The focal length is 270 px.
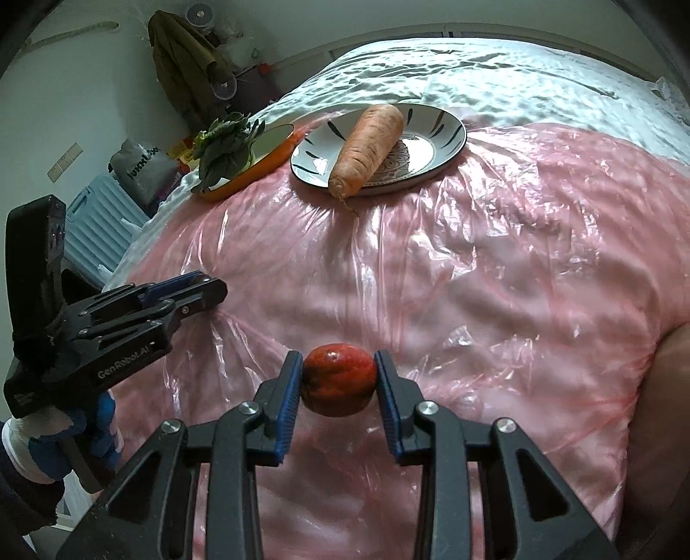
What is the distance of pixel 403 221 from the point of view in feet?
0.57

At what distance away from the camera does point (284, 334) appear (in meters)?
0.16

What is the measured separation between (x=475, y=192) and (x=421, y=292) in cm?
9.2

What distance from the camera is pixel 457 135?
0.21 metres

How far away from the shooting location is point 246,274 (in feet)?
0.66

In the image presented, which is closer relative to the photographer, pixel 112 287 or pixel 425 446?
pixel 425 446

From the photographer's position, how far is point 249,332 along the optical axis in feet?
0.56

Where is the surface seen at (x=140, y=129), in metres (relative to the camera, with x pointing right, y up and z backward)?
(-1.119, 0.906, -0.983)

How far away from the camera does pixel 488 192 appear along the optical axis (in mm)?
160

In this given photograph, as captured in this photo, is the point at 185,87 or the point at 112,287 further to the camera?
the point at 185,87

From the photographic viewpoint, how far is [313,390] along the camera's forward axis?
0.10 metres

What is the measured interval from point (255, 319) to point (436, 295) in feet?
0.39

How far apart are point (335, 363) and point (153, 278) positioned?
10.16 inches

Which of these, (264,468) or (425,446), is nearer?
(425,446)

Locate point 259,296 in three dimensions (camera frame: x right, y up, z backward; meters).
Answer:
(-0.056, -0.005, -0.185)

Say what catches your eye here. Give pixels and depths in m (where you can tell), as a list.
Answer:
- red fruit (339, 379): 0.100 m
- blue suitcase (95, 224)

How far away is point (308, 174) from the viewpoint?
0.25 metres

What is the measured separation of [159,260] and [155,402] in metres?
0.17
